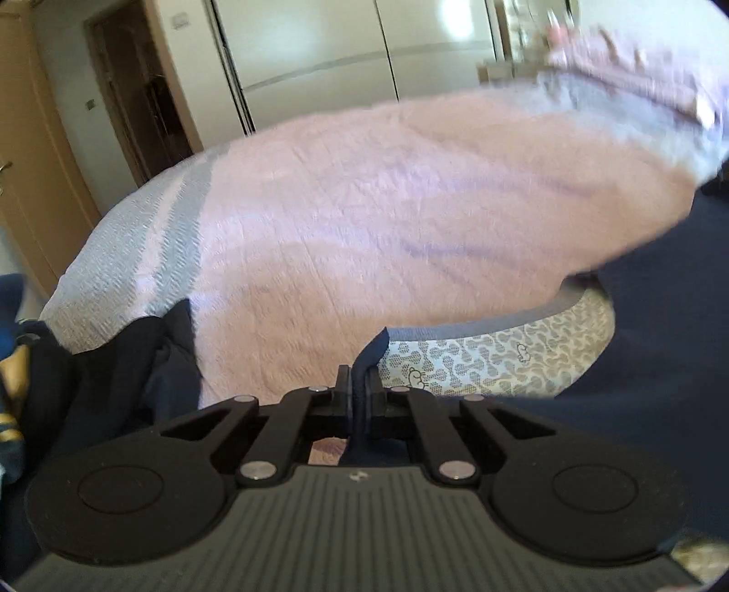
the grey-and-white patterned sheet at [492, 359] z-depth = 173 mm
the pink blanket at [387, 218] z-depth = 346 mm
the surface at [268, 44] z-depth = 1252 mm
the surface at [242, 111] z-depth = 1375 mm
the surface at [420, 177] z-depth = 429 mm
the surface at [541, 256] z-depth = 264 mm
the surface at [237, 30] distance from viewpoint = 1162 mm
estimated depth of the surface at [448, 386] = 165 mm
